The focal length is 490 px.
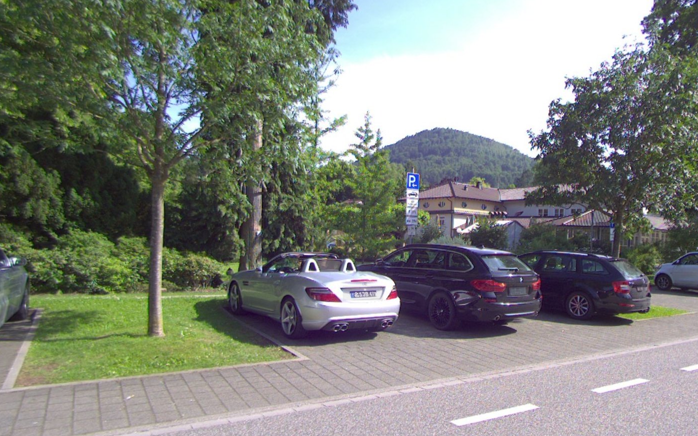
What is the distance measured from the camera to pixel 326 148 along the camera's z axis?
2994cm

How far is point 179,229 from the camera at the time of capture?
2070cm

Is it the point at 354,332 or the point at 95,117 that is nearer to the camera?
the point at 95,117

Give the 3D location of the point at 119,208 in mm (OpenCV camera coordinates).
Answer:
(-9066, -308, 20578)

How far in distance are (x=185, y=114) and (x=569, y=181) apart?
10.2 m

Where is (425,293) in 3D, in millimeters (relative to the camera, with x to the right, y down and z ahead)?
(1426, 1359, 9015)

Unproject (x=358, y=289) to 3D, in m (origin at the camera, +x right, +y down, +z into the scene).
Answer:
(0.16, 1.06, 7.57)

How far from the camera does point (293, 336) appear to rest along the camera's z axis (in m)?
7.55

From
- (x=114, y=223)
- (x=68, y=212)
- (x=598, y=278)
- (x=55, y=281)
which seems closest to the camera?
(x=598, y=278)

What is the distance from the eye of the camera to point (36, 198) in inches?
688

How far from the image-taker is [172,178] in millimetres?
7717

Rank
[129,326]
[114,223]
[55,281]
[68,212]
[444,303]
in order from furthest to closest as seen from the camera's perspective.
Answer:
[114,223] → [68,212] → [55,281] → [444,303] → [129,326]

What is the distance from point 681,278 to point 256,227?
1637 cm

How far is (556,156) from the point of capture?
1458cm

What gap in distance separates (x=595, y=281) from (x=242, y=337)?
7326mm

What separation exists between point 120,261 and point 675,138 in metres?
16.5

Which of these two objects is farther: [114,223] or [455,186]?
[455,186]

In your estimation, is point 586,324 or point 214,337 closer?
point 214,337

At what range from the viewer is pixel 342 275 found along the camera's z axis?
7523 mm

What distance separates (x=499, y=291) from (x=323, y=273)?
3115mm

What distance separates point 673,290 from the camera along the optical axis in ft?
53.4

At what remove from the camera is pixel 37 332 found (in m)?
7.22

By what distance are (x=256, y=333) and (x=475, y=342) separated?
3.44 m
